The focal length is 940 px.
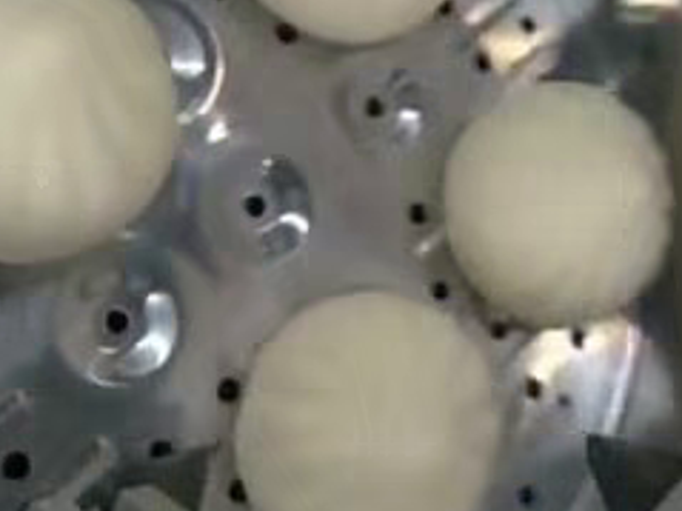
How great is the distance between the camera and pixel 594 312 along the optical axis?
278 mm

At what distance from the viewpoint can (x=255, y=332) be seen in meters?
0.27

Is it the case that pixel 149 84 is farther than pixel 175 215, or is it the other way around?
pixel 175 215

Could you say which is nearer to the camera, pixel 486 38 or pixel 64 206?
pixel 64 206

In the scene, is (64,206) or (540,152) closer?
(64,206)

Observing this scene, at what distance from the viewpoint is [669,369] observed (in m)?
0.28

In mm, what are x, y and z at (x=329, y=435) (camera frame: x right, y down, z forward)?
(-3, 47, 249)

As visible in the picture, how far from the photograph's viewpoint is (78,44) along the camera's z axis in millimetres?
211

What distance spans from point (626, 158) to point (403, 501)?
0.12 metres

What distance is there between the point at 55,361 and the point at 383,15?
0.13 meters

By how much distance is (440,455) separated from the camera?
0.824 ft

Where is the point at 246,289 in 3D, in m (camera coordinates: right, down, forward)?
(-0.026, 0.010, 0.267)

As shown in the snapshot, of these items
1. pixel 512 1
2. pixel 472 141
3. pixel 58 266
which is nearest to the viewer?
pixel 58 266

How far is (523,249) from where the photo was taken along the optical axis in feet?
0.89

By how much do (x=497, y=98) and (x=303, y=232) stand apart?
0.08 meters

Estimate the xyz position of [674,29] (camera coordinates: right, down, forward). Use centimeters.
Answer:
(10.4, -7.0, 29.0)

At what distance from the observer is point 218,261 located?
0.27m

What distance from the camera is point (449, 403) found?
0.24 m

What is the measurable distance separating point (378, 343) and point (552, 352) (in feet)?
0.25

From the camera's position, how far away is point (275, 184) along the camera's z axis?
0.898 ft

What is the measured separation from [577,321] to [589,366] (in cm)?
2.3

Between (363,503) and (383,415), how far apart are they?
2.8 centimetres

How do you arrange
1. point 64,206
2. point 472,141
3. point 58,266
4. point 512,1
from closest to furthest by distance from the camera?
point 64,206 < point 58,266 < point 472,141 < point 512,1
